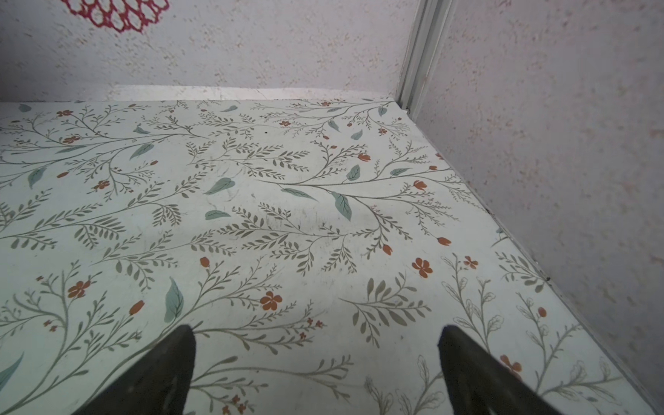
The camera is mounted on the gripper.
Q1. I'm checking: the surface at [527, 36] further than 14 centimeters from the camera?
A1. yes

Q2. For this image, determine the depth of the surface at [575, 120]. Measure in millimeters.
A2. 265 millimeters

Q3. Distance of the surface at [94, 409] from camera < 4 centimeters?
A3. no

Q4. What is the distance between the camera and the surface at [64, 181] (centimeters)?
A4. 24.5 centimeters

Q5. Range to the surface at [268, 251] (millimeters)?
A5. 220 millimeters

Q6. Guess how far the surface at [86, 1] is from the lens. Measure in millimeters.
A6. 316 millimeters

